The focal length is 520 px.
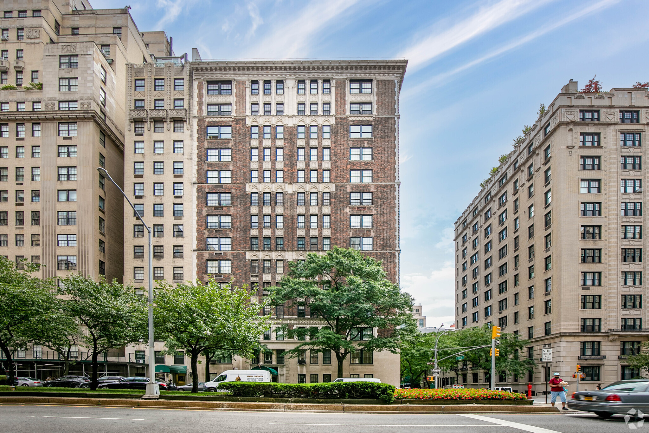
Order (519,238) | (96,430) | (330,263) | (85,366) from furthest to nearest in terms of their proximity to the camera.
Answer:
(519,238) > (85,366) > (330,263) > (96,430)

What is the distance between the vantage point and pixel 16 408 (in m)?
20.5

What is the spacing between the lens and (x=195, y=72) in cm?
6462

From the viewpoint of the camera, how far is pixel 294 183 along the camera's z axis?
62531 millimetres

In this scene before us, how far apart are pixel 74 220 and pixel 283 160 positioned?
24.8 meters

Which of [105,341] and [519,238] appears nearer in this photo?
[105,341]

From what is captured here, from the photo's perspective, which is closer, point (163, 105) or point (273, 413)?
point (273, 413)

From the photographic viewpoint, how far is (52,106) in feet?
202

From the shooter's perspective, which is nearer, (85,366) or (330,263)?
(330,263)

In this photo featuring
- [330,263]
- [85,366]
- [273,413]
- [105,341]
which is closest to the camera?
[273,413]

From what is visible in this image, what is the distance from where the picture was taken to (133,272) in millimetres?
61094

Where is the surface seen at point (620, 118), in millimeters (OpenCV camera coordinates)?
(34828, -11541, 61562)

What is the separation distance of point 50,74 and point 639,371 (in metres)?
75.4

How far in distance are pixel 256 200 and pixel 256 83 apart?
578 inches

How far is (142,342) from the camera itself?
1582 inches

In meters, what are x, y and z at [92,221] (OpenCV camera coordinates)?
(-26.35, 0.54, 59.22)

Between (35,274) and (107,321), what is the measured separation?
2893 centimetres

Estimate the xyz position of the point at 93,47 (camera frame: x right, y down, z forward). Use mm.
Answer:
(-27395, -20026, 61812)

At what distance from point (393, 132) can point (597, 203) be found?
2498cm

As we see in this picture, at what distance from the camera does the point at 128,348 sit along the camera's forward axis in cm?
5959

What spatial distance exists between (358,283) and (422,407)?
2697 centimetres

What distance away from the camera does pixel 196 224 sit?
2440 inches

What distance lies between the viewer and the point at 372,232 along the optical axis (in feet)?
201
